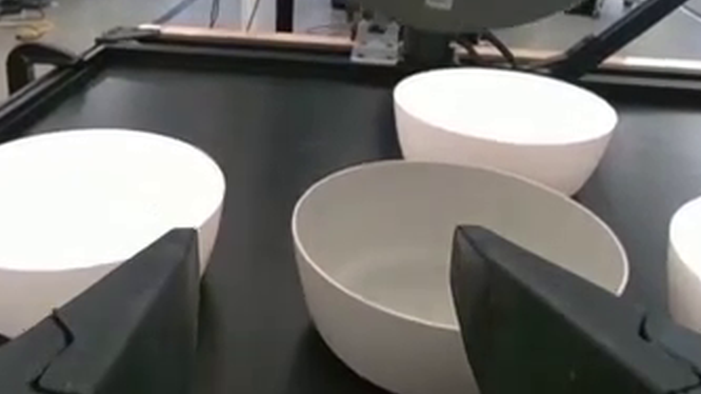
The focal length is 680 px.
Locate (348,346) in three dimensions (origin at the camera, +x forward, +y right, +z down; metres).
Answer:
(0.318, -0.002, 0.067)

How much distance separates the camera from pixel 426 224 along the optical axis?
0.421m

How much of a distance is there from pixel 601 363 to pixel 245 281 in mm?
338

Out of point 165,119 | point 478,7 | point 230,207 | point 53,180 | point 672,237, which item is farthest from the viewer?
point 165,119

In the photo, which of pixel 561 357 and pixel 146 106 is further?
pixel 146 106

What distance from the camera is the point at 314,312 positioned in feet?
1.102

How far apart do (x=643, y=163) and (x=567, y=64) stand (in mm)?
195

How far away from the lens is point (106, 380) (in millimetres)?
61

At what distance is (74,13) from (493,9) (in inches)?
173.47

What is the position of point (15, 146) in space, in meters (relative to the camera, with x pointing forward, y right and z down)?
(0.402, -0.209, -0.031)

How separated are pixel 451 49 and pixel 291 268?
42.7 cm

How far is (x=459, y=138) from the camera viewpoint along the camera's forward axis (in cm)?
45.6

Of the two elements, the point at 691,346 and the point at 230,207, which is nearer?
the point at 691,346

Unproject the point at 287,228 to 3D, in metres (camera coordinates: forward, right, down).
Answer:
(0.454, -0.043, 0.020)

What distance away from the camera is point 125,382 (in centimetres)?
6.7

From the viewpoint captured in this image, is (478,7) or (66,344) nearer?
(66,344)

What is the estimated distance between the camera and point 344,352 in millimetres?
327

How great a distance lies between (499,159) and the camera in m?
0.456

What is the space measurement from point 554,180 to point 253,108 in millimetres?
292

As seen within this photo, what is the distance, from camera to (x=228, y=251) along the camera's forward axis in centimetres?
42.2

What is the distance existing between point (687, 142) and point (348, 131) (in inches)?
11.64

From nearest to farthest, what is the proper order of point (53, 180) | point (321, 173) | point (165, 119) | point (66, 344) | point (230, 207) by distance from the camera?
point (66, 344), point (53, 180), point (230, 207), point (321, 173), point (165, 119)

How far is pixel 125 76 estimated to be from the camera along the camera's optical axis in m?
0.699
